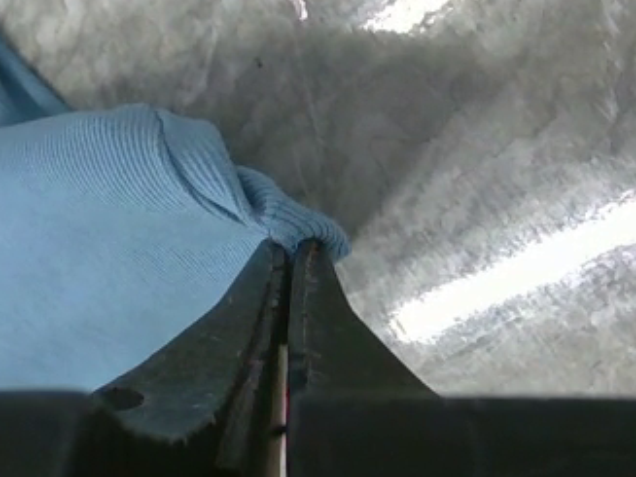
Q1. is the camera less than 0.1 m away from the surface at (257, 71)
(yes/no)
A1. no

Q2. Looking at this photo, is the surface at (407, 423) farther from the camera than the surface at (230, 28)? (yes/no)
A2. no

Q3. How far from the camera would you say the surface at (627, 82) is in meters? Answer in a sentence.
A3. The distance from the camera to the surface at (627, 82) comes out to 0.16 m.

Q4. What's the distance from my viewpoint to the surface at (376, 80) in meters? Answer in a sentence.
A4. In camera coordinates, the surface at (376, 80) has a depth of 0.19 m.

Q5. Judging from the image, how far is the surface at (627, 82) from the surface at (518, 333) in meters? Answer in a sentence.
A5. The surface at (627, 82) and the surface at (518, 333) are 0.07 m apart.

Q6. What's the z-distance of the surface at (518, 333) from the camera in meters? Answer in a sentence.
A6. The camera sees the surface at (518, 333) at a depth of 0.20 m.

Q7. How far would I have to move to get from the surface at (216, 55) to the surface at (230, 28) in a straight line in meters? Answer in a sentence.
A7. A string stretched from the surface at (216, 55) to the surface at (230, 28) would measure 0.01 m.

Q8. The surface at (216, 55) — depth in meters? Answer in a sentence.
A8. The range from the camera to the surface at (216, 55) is 0.21 m.

